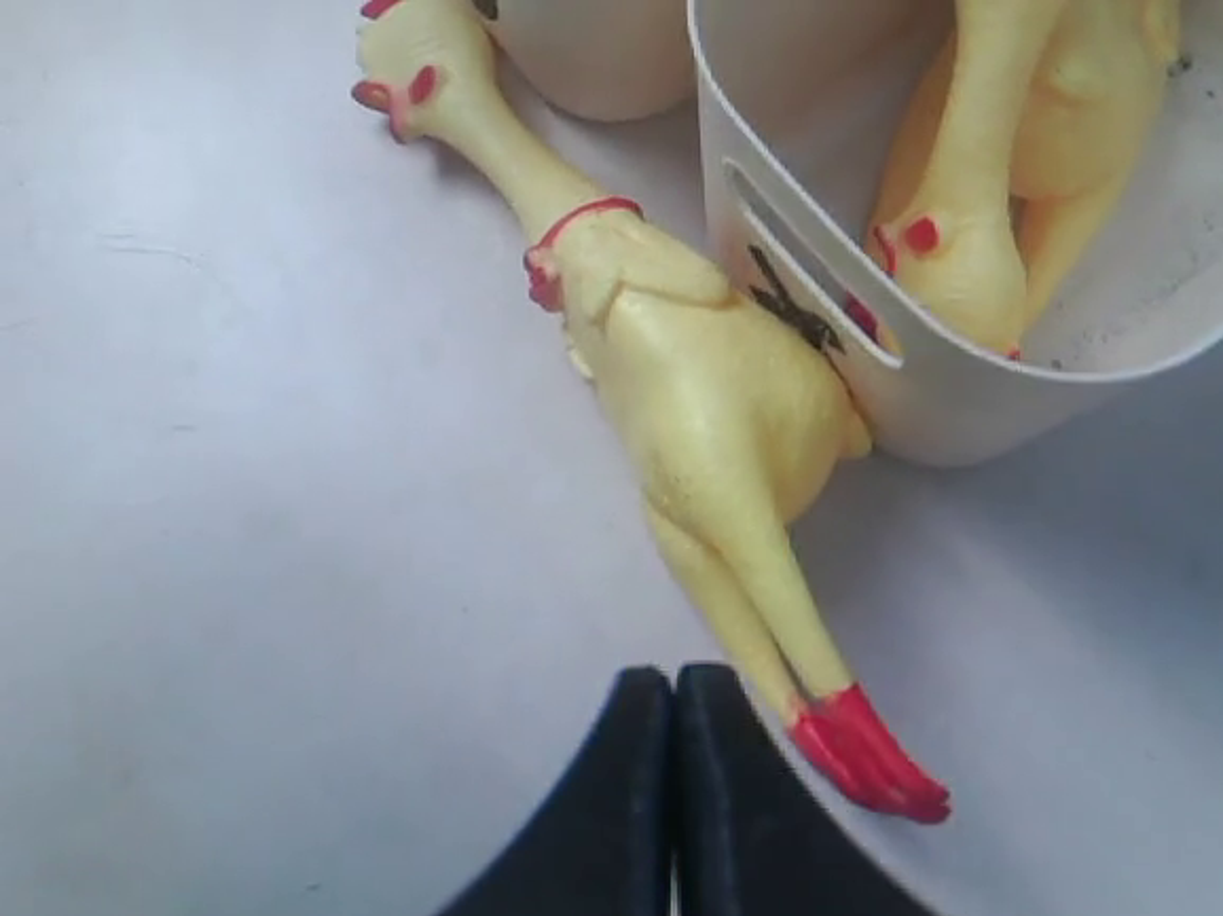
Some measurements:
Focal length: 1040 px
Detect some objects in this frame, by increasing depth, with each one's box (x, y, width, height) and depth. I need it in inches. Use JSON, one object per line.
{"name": "yellow rubber chicken", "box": [353, 0, 597, 823], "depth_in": 12.3}
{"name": "yellow rubber chicken", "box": [863, 0, 316, 358], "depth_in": 13.7}

